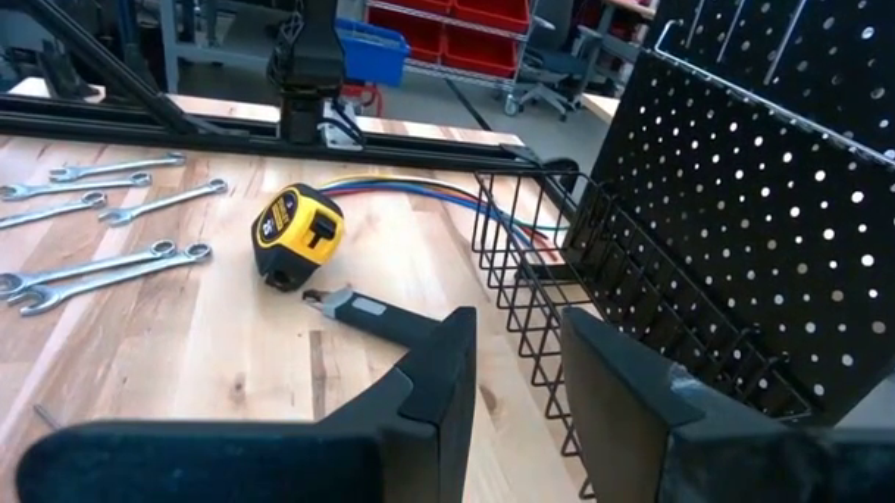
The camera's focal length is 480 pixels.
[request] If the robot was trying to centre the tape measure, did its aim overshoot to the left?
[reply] no
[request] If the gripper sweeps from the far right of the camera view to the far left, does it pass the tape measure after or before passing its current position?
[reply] after
